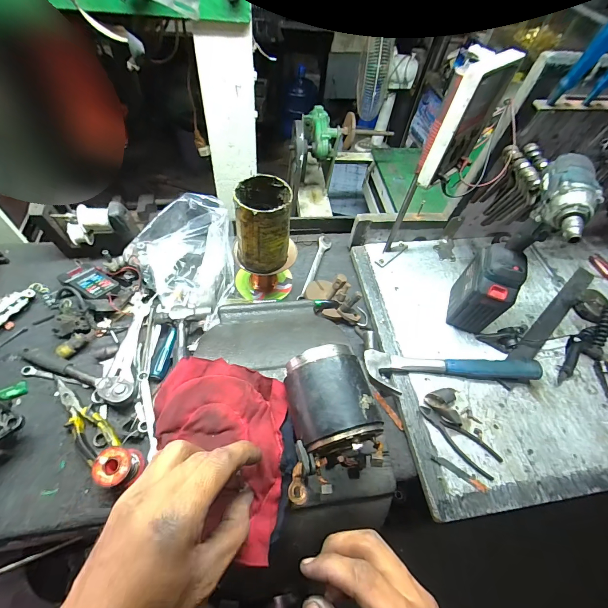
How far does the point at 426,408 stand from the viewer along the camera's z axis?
579mm

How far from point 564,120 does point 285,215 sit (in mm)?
578

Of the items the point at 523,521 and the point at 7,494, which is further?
the point at 523,521

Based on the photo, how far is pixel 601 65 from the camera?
0.50 m

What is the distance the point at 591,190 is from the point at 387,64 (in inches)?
55.65

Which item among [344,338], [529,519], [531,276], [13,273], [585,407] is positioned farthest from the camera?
[529,519]

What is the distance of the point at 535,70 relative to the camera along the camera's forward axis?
516 millimetres

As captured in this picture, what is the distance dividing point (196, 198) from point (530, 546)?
6.079 ft

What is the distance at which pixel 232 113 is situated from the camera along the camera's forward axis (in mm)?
684

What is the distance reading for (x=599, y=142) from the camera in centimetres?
63.9

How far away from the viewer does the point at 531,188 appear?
0.57m

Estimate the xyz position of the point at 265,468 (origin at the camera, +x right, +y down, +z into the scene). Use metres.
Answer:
(-0.033, 0.140, 0.270)

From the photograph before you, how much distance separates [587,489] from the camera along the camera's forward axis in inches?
21.04

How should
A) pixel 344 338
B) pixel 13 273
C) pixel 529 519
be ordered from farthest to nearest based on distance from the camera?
pixel 529 519 > pixel 13 273 > pixel 344 338

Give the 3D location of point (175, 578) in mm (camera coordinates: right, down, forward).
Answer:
(-74, 158, 182)

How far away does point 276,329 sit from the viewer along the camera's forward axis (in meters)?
0.41

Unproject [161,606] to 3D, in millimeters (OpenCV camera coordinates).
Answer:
(-81, 171, 179)

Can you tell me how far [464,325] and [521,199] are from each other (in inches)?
10.35

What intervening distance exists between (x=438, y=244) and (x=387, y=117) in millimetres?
1236

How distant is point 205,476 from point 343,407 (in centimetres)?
10.8

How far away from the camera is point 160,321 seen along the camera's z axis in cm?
61.3

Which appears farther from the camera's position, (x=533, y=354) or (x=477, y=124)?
(x=533, y=354)

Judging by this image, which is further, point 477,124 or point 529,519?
point 529,519
